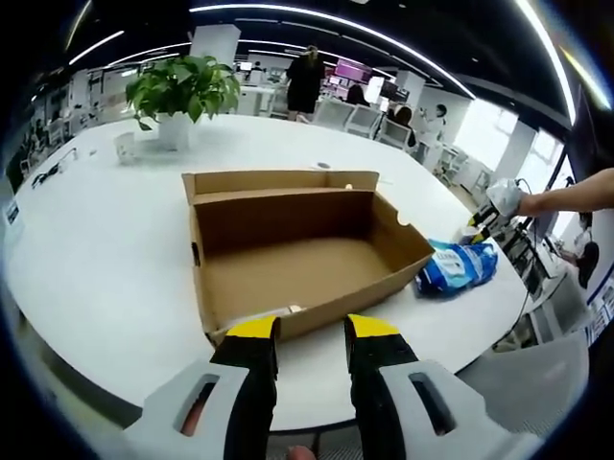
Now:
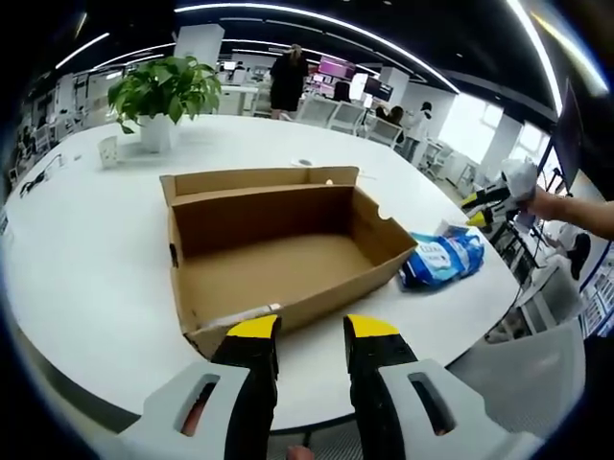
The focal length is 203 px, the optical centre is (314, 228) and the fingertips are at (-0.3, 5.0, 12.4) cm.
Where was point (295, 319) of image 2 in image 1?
[313, 321]
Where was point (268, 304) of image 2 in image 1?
[288, 306]
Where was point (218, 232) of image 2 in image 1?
[239, 232]
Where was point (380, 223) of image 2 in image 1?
[399, 229]
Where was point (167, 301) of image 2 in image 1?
[188, 299]
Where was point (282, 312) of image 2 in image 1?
[303, 315]
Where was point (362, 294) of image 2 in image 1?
[379, 299]
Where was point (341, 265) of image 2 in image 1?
[360, 270]
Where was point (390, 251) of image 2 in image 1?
[409, 257]
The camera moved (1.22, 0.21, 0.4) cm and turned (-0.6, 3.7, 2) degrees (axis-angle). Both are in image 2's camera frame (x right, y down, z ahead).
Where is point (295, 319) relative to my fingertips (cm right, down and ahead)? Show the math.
In image 1: (313, 321)
Lens distortion: too large to triangulate
Depth ≈ 18.9 cm
Right of the camera ≈ -1.9 cm
Down from the camera ≈ 9.2 cm
From the fingertips = (right, down, depth) − fingertips = (-1.9, 9.2, 18.9) − (-0.3, 5.0, 12.4) = (-1.6, 4.2, 6.5) cm
Is that point where the fingertips would close? no
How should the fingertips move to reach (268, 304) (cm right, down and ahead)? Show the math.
In image 1: (288, 306)
Lens distortion: small
With the camera's turn undone = (288, 306) rotated by (0.6, -3.7, -2) degrees = (277, 305)
Disparity in x = 277 − 268 = 9 px, too small to triangulate
Depth ≈ 23.1 cm
Right of the camera ≈ -5.7 cm
Down from the camera ≈ 9.4 cm
From the fingertips = (right, down, depth) − fingertips = (-5.7, 9.4, 23.1) − (-0.3, 5.0, 12.4) = (-5.4, 4.4, 10.7) cm
Is that point where the fingertips would close? no
